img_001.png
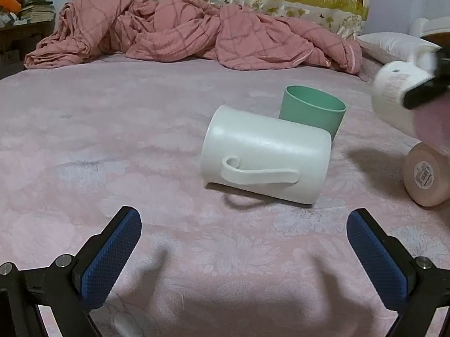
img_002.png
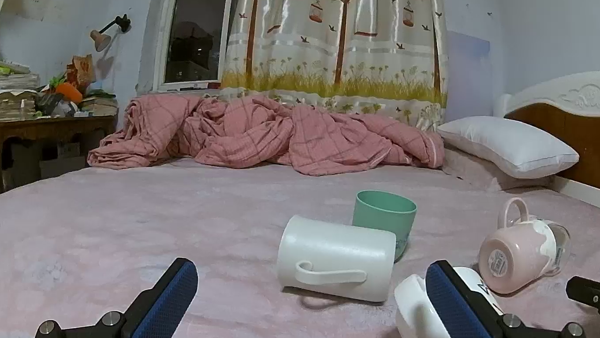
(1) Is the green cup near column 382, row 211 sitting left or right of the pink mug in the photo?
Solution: Left
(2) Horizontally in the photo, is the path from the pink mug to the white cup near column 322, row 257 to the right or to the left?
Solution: Left
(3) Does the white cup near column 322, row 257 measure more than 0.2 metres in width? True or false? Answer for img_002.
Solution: False
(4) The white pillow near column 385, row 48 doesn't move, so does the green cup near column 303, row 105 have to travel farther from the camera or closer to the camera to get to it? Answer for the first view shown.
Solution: Farther
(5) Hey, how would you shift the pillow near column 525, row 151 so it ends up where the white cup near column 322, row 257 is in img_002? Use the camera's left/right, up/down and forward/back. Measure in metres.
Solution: Left 0.723 metres / down 0.175 metres / back 0.455 metres
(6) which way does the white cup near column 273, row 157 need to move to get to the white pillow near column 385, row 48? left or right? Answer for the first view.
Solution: Right
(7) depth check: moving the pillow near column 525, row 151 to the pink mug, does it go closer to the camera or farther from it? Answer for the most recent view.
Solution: Closer
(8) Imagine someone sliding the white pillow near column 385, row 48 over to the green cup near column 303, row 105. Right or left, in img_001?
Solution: Left
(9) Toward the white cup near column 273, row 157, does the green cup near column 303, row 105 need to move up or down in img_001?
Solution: Down
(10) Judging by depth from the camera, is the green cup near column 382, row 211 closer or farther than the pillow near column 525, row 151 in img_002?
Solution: Closer
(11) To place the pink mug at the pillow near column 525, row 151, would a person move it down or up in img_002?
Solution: Up
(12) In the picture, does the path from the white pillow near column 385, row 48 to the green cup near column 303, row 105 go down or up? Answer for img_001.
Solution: Down
